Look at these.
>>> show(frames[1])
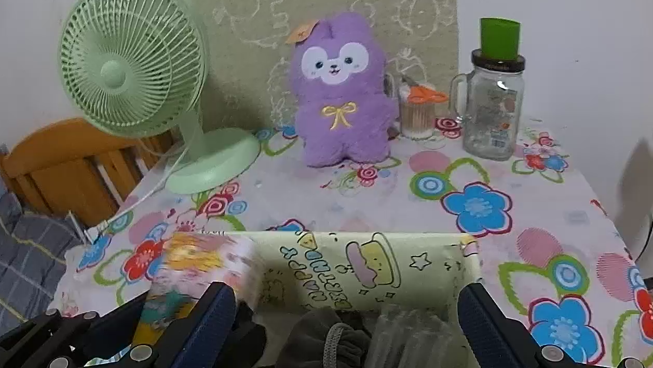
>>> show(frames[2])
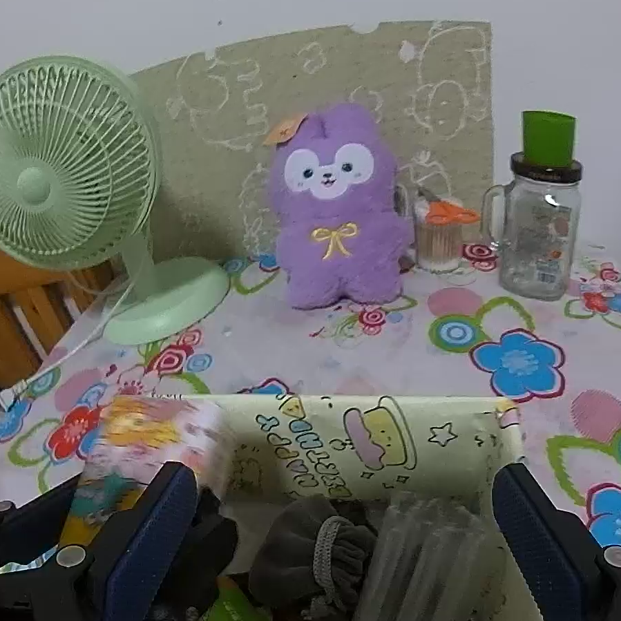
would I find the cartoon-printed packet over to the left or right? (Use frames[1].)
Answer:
left
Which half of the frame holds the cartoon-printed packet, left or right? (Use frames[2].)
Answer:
left
